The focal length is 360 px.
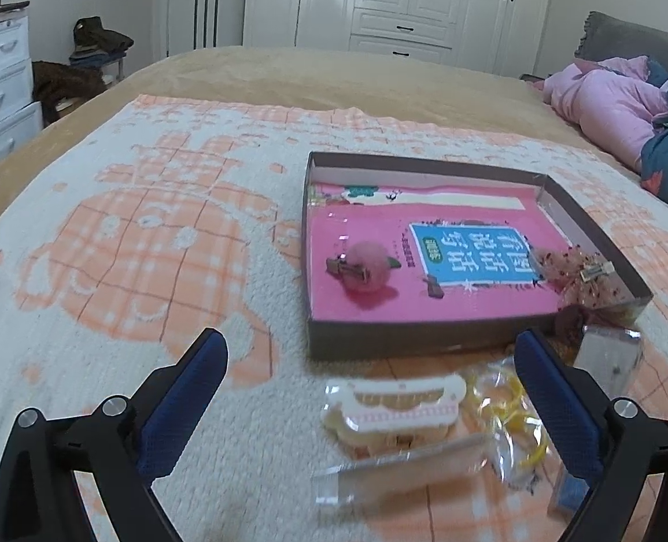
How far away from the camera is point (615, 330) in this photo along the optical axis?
6.44 inches

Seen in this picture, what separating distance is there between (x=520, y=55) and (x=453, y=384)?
3.11 metres

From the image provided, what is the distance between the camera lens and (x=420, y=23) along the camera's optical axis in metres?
2.13

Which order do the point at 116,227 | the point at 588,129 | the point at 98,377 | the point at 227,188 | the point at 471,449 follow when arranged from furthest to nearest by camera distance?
the point at 588,129 > the point at 227,188 > the point at 116,227 > the point at 98,377 > the point at 471,449

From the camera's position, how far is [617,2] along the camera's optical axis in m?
1.22

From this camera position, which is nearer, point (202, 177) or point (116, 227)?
point (116, 227)

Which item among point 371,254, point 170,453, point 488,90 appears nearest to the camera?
point 170,453

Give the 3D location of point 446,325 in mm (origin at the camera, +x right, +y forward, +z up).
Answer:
(66, 204, -33)

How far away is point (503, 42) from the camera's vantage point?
2.18m

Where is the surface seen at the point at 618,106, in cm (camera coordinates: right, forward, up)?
(75.0, 64.3, 42.3)

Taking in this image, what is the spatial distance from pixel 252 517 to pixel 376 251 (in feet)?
0.62

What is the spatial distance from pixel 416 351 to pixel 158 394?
0.567 feet

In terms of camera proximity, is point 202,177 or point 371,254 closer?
point 371,254

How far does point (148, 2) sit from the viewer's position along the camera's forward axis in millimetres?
2151

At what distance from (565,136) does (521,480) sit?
929mm

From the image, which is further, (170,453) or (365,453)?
(365,453)

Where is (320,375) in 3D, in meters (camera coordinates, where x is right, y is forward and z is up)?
(-0.009, 0.210, -0.064)

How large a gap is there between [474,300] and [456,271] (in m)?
0.03

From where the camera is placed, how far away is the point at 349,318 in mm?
248

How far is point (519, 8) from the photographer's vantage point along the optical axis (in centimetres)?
197.2

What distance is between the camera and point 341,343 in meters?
0.21

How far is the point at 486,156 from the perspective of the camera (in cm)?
49.0

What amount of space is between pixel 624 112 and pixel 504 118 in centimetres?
35.5
